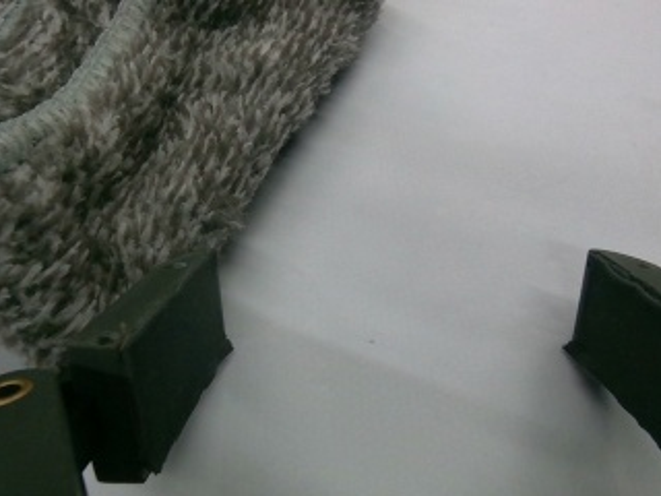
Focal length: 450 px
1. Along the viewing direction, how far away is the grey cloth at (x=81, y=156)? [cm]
8.6 cm
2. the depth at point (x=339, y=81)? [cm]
14.0 cm
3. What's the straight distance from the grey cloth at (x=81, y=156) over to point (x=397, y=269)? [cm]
7.0 cm
